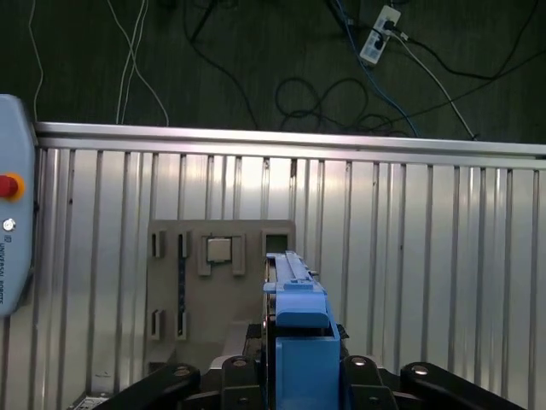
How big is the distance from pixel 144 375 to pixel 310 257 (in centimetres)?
28.7

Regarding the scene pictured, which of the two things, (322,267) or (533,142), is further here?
(533,142)

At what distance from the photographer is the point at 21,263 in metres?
0.445

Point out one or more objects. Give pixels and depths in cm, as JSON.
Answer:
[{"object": "disk", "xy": [299, 338], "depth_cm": 11.6}, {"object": "ribbed aluminium table", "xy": [426, 257], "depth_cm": 49.2}, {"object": "grey plastic fixture tray", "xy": [191, 282], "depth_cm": 47.5}]

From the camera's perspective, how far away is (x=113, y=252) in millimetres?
483

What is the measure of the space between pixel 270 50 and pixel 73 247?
1133mm

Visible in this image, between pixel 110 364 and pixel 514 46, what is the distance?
1.765 metres

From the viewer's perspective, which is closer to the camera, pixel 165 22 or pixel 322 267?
pixel 322 267

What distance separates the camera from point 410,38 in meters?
1.359

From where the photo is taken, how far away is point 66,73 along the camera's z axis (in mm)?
1347

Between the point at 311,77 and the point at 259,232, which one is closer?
the point at 259,232

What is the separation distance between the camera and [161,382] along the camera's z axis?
99mm

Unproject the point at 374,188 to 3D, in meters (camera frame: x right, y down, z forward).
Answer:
(0.151, -0.030, 0.497)

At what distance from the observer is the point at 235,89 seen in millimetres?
1340

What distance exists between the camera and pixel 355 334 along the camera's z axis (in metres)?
0.486

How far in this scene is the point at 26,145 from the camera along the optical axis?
447mm

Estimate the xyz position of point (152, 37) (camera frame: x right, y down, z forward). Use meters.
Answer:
(-0.476, -0.687, 1.345)

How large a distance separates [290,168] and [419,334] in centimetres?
30.4
